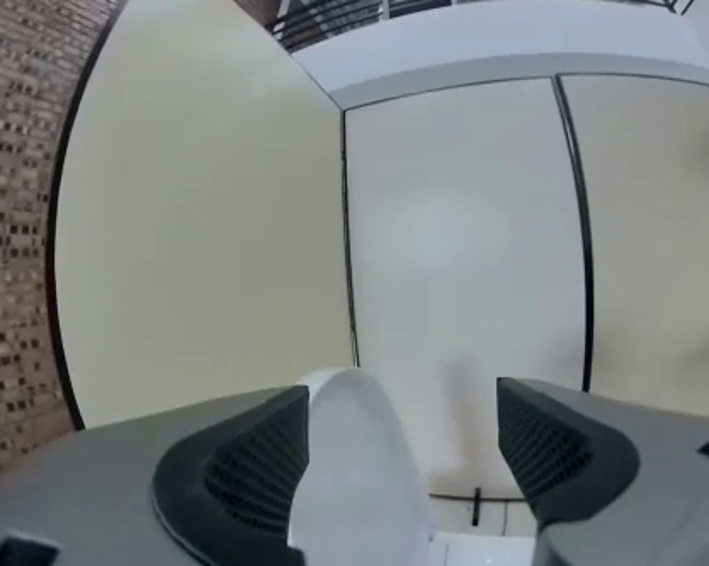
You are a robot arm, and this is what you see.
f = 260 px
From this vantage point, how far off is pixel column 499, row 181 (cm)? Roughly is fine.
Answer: 75cm
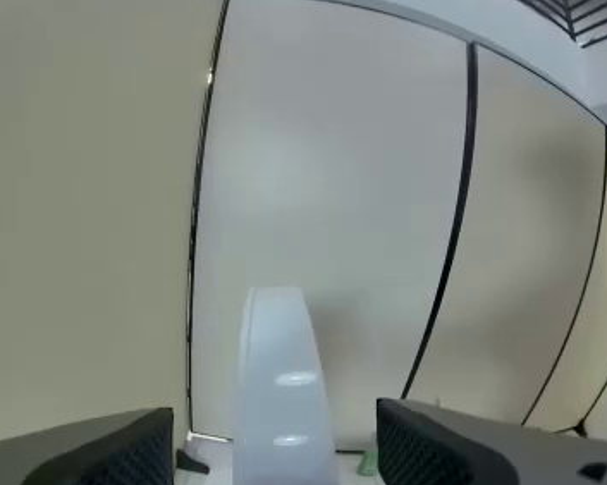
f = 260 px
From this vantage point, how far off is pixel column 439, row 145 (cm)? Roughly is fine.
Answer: 83cm
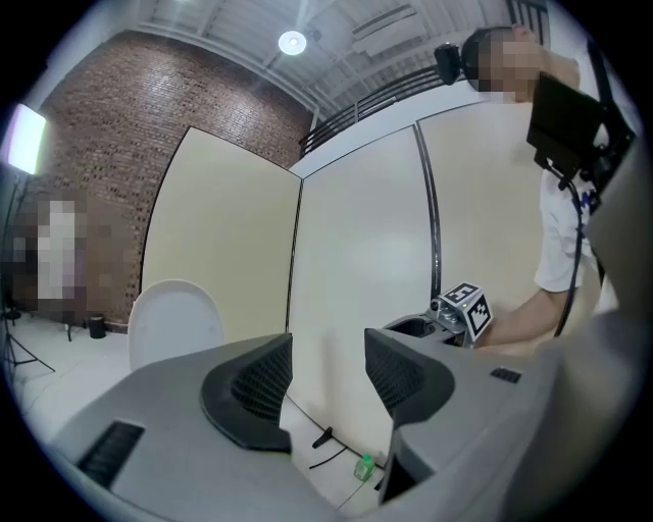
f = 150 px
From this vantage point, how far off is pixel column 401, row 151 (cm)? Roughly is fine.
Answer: 61cm
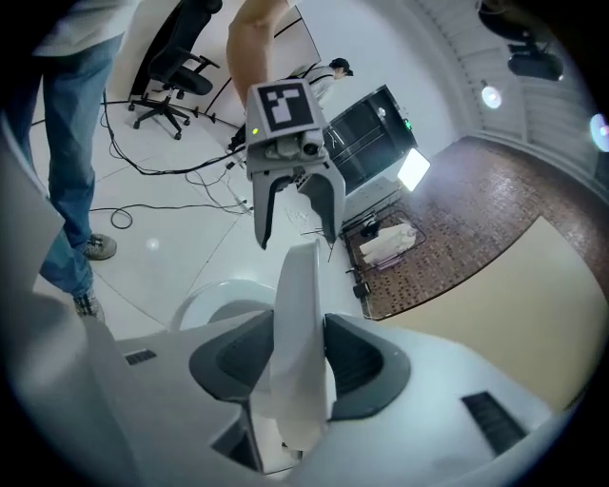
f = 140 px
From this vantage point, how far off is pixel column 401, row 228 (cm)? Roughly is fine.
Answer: 223cm
